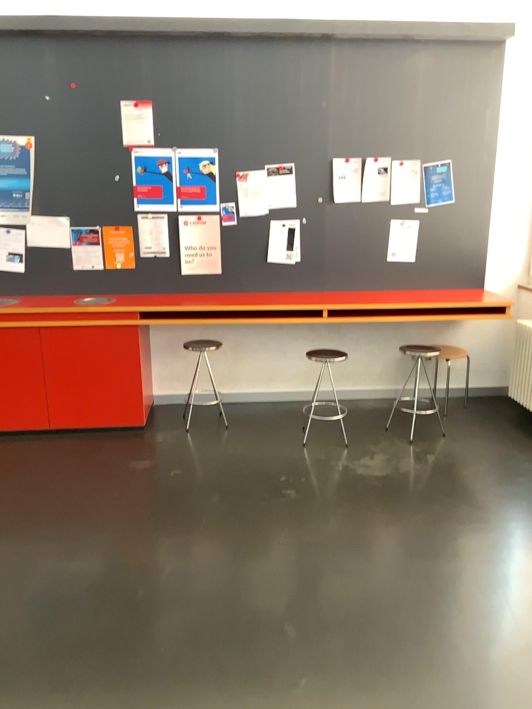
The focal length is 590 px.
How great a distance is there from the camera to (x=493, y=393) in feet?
16.1

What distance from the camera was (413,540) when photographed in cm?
281

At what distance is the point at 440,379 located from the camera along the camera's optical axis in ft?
15.7

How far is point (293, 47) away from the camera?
13.2 feet

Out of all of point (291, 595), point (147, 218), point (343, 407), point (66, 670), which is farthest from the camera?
point (343, 407)

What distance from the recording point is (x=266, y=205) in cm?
429

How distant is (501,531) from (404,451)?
39.5 inches

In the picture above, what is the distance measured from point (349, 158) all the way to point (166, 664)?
11.3 feet

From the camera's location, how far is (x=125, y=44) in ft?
13.0

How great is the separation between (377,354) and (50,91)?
10.0ft

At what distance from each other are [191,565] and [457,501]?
1467 millimetres

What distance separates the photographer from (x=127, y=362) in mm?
4004

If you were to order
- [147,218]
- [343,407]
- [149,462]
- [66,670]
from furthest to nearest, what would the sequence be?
1. [343,407]
2. [147,218]
3. [149,462]
4. [66,670]

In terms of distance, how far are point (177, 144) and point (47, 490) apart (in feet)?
8.08

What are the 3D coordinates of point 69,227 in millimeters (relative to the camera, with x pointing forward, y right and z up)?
(4227, -1403, 858)

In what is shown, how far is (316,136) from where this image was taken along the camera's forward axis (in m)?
4.20

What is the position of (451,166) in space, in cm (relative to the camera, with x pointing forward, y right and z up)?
(432, 137, 132)

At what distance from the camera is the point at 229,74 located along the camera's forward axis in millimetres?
4059

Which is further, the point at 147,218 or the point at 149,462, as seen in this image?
the point at 147,218

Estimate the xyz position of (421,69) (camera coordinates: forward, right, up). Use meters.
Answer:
(4.13, 1.10, 1.95)

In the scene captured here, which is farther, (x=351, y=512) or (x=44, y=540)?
(x=351, y=512)

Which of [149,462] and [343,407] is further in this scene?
[343,407]

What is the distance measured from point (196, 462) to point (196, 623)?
1.45 metres
